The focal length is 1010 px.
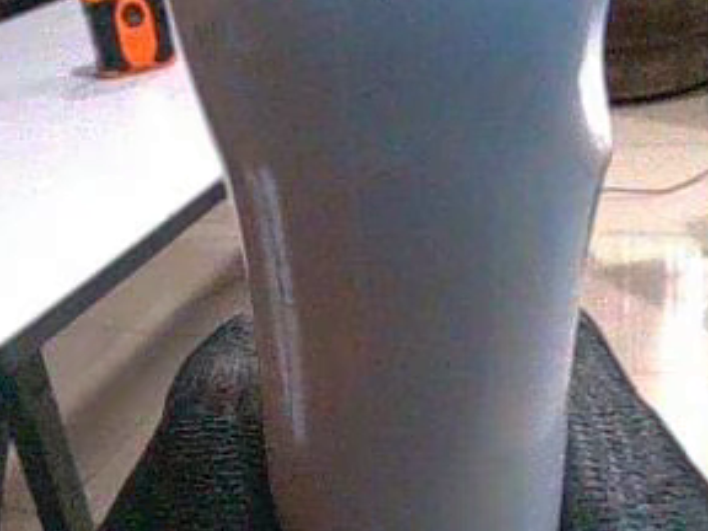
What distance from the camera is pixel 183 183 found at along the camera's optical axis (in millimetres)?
652

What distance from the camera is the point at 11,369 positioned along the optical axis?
47.7cm

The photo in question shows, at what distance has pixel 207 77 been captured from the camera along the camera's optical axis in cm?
6.5

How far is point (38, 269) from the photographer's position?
54.6cm

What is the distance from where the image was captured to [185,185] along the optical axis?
2.119 ft

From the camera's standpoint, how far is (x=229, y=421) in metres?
0.070

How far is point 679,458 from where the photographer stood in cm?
7.5

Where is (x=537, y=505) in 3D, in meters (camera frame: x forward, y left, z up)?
(0.062, -0.011, -0.015)

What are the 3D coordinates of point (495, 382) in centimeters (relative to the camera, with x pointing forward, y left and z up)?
(5.7, -0.8, -0.7)

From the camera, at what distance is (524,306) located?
2.27 inches

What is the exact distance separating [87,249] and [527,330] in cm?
53.2

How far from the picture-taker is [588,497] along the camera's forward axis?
69 mm

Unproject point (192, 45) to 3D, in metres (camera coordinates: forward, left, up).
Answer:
(0.066, 0.011, 0.015)

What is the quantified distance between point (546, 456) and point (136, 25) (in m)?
0.945
